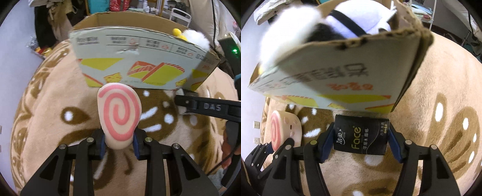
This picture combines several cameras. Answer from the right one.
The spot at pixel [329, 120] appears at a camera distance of 14 cm.
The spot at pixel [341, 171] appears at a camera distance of 11 cm.
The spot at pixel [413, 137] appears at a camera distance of 10 cm.
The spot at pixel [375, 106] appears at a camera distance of 8 cm.
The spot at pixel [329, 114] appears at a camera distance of 14 cm.
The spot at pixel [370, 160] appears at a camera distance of 11 cm.
